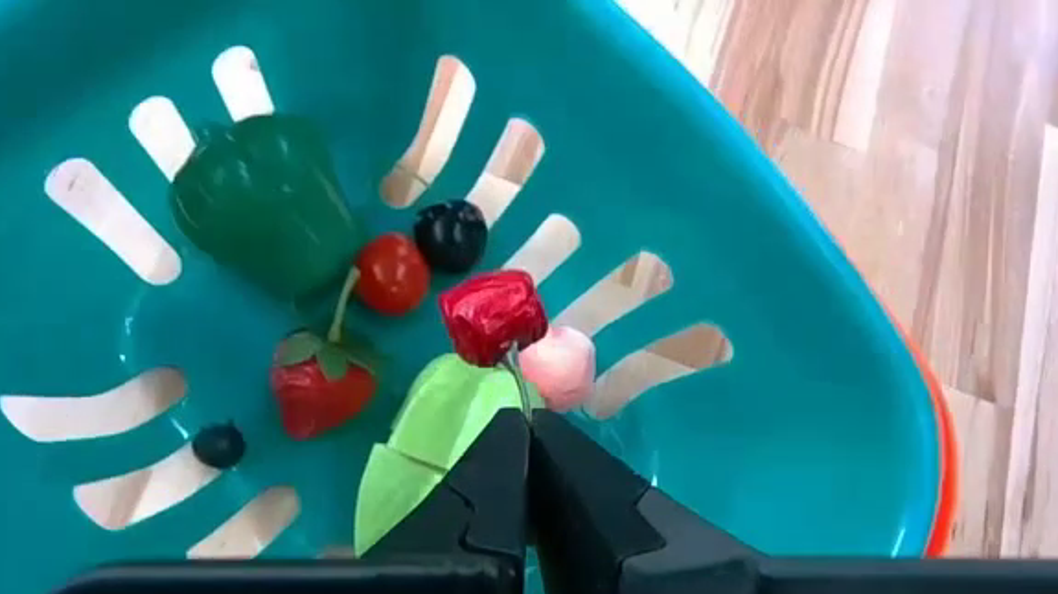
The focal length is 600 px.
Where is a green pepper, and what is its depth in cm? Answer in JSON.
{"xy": [260, 210], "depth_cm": 16.5}
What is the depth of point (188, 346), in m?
0.19
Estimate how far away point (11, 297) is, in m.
0.14
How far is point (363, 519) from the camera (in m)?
0.17
